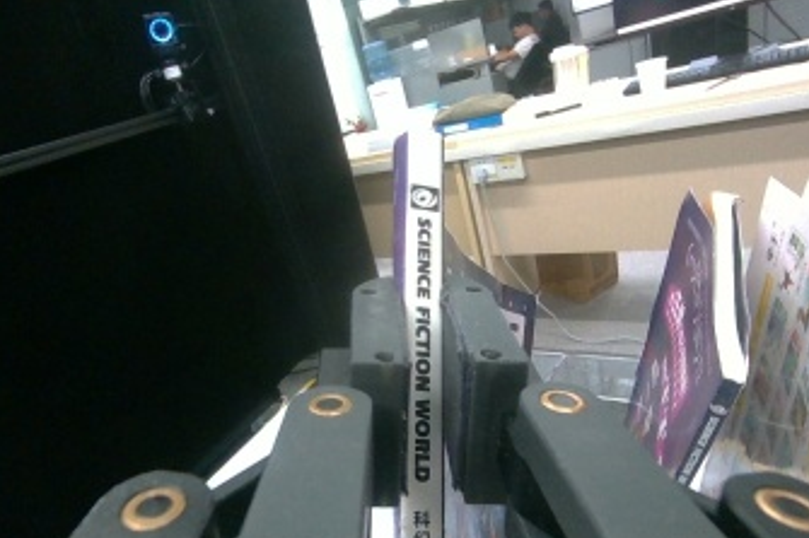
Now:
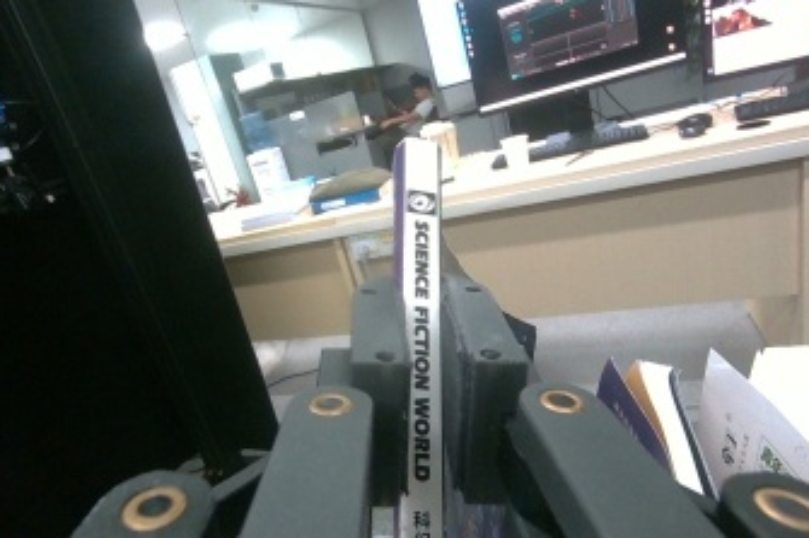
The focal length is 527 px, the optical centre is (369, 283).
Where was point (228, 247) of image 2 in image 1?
[357, 166]
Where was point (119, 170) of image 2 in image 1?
[266, 87]
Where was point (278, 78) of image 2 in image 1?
[404, 5]
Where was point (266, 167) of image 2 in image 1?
[386, 97]
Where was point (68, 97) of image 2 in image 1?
[227, 20]
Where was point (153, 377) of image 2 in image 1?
[283, 279]
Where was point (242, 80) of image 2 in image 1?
[367, 8]
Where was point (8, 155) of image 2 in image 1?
[178, 73]
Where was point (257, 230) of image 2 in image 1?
[380, 151]
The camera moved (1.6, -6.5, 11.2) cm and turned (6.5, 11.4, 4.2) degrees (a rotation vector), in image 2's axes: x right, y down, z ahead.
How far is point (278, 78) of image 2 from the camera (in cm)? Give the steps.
Match in image 1: (404, 5)
Lens distortion: small
With the camera's turn undone = (404, 5) rotated by (-6.5, -11.4, -4.2) degrees = (282, 77)
Disparity in x = 282 − 278 = 4 px, too small to triangulate
Depth by eye ≈ 477.5 cm
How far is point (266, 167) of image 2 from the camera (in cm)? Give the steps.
Match in image 1: (386, 97)
Lens distortion: small
With the camera's turn undone = (386, 97) rotated by (-6.5, -11.4, -4.2) degrees = (270, 163)
Disparity in x = 270 − 266 = 4 px, too small to triangulate
Depth by eye ≈ 472.0 cm
